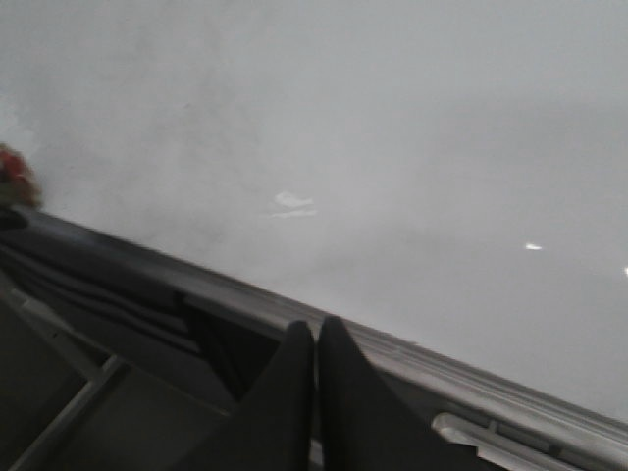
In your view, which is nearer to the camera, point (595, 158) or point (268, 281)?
point (595, 158)

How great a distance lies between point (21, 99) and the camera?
396mm

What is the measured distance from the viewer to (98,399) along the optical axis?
1.249 m

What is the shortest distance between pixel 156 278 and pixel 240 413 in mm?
269

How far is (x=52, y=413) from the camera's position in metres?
1.179

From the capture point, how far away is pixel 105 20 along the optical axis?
1.122 ft

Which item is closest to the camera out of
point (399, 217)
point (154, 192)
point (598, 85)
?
point (598, 85)

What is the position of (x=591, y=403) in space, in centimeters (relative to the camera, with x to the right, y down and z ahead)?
(11.6, 7.6, 20.6)

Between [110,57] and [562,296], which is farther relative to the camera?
[110,57]

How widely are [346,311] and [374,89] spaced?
0.119 metres

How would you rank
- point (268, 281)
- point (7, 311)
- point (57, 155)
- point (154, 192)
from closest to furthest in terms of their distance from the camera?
point (268, 281), point (154, 192), point (57, 155), point (7, 311)

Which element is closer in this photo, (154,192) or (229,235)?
(229,235)

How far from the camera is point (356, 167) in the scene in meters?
0.255

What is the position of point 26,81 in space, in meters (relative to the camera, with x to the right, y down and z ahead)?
(-0.234, -0.115, 0.391)

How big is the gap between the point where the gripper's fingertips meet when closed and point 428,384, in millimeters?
136

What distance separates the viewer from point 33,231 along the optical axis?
1.288 ft

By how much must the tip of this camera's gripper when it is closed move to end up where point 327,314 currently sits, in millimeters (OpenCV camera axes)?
(5, 18, 149)

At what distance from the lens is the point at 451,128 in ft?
0.751

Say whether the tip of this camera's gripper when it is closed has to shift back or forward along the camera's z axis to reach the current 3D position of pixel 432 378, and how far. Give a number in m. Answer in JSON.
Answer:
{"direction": "forward", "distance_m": 0.117}

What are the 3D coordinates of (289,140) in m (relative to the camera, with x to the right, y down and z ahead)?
(-0.016, -0.048, 0.275)

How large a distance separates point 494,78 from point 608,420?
6.09 inches

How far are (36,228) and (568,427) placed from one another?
390 millimetres

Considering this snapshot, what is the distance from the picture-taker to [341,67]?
25.6 centimetres

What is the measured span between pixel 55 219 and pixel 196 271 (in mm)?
151

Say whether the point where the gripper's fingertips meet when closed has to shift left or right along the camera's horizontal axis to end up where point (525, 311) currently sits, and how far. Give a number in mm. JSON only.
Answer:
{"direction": "right", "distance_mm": 93}

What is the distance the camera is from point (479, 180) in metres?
0.223

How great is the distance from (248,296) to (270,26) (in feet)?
0.521
